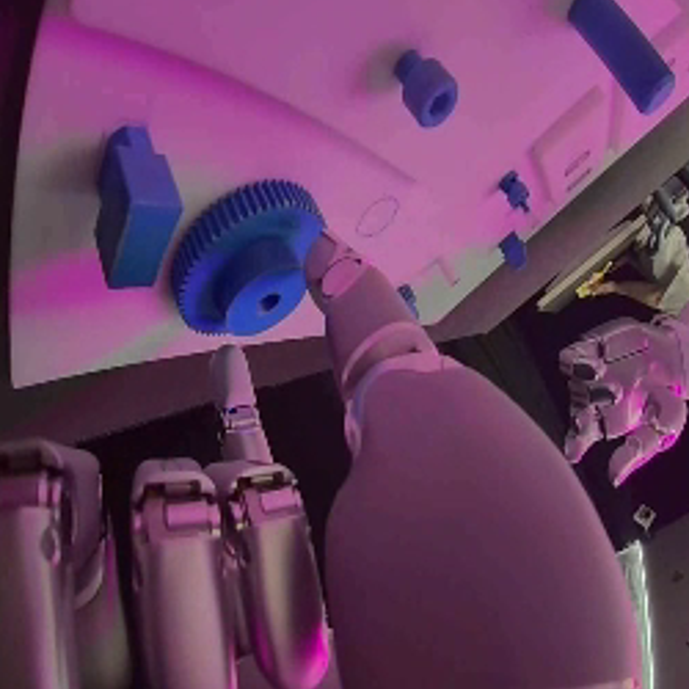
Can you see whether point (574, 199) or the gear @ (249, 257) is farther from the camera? The more distant is point (574, 199).
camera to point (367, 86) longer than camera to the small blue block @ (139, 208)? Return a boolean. True
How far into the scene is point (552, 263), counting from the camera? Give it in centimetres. It's roughly 53 cm from the lens.
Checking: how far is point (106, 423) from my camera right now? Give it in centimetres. 18 cm from the camera.
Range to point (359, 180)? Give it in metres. Depth: 0.14 m.
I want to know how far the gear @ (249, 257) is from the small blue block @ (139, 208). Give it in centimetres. Just about 5 cm.
